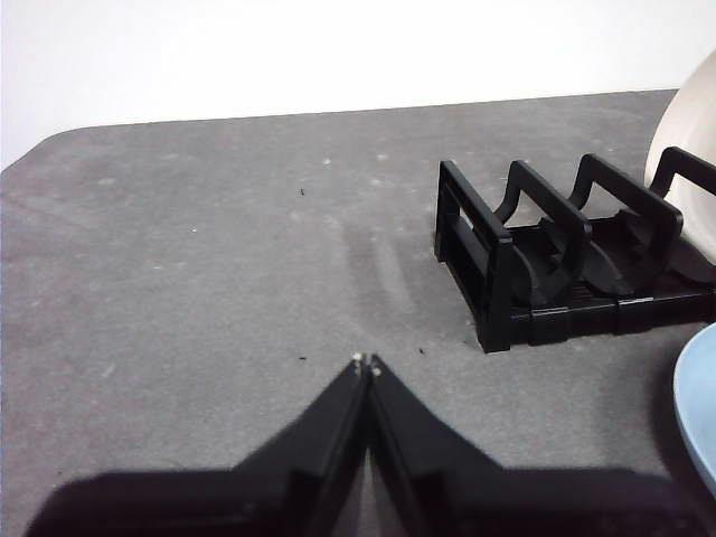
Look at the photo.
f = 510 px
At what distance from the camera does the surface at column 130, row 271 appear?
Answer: around 0.393 m
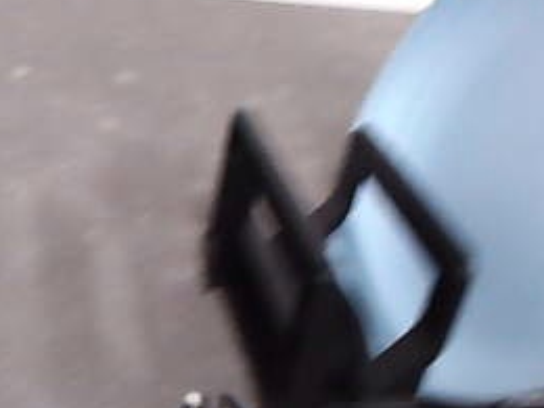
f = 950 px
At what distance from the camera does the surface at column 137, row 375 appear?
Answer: around 0.348 m
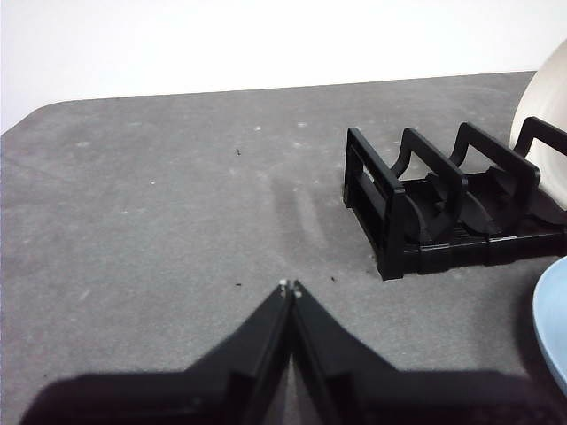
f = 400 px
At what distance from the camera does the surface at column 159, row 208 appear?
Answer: around 0.401 m
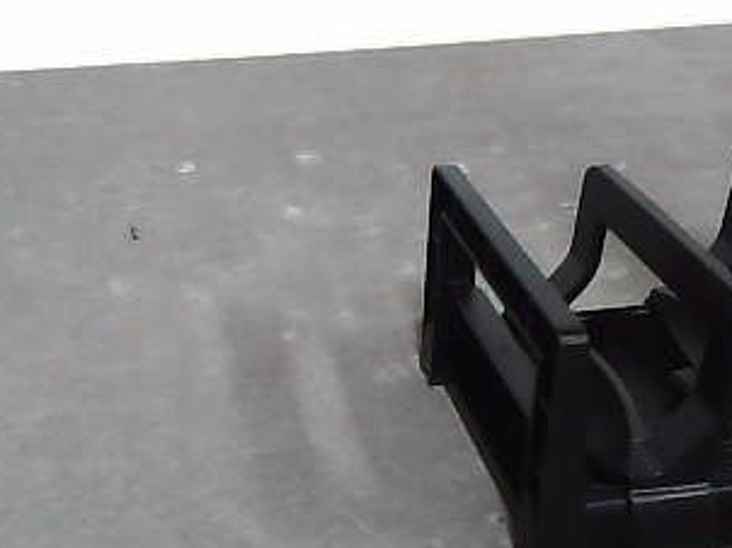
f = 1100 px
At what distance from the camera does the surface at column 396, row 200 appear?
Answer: around 0.550 m
